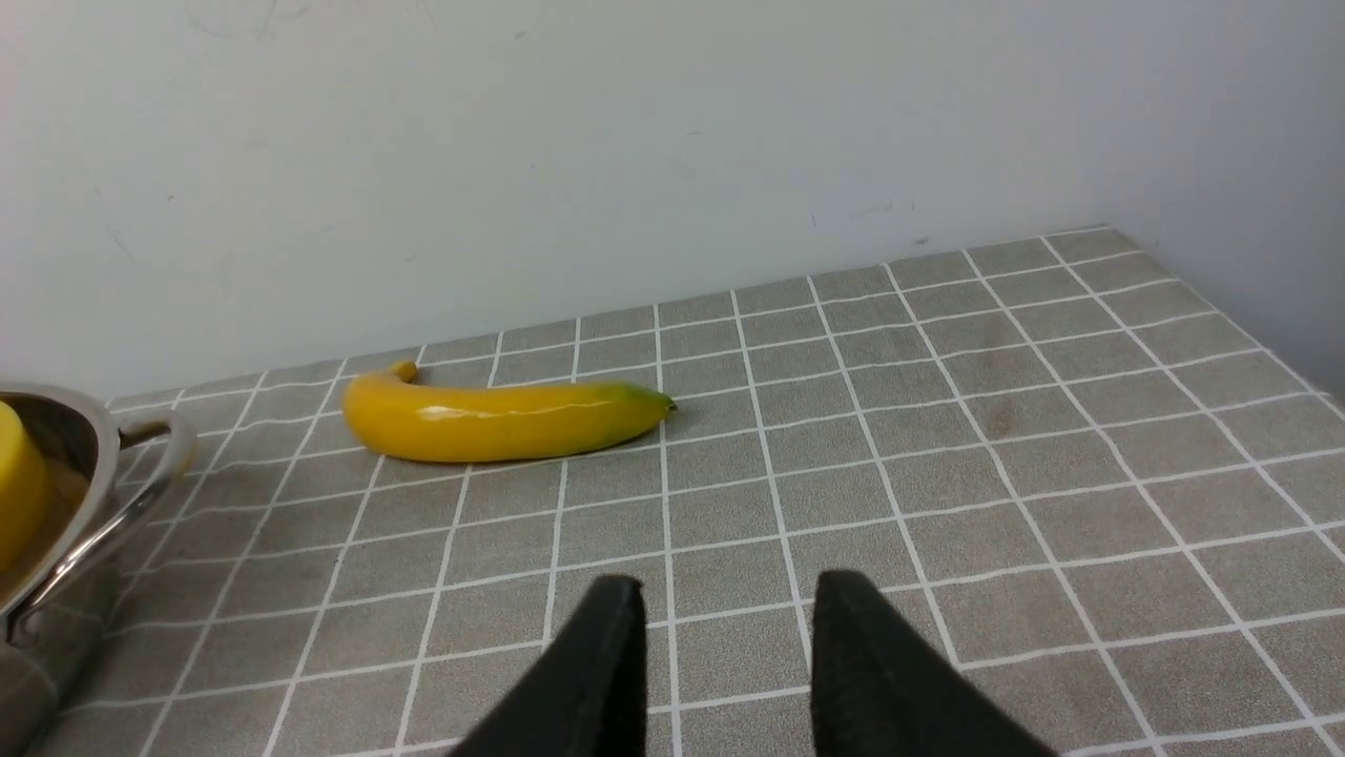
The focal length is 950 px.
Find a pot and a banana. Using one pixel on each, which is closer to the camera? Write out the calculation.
Pot: at (58, 587), depth ≈ 32.2 cm
Banana: at (427, 424), depth ≈ 46.1 cm
Compare the depths: 32.2 < 46.1
Answer: pot
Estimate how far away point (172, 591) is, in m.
0.422
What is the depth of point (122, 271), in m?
0.564
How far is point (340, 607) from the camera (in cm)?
39.5
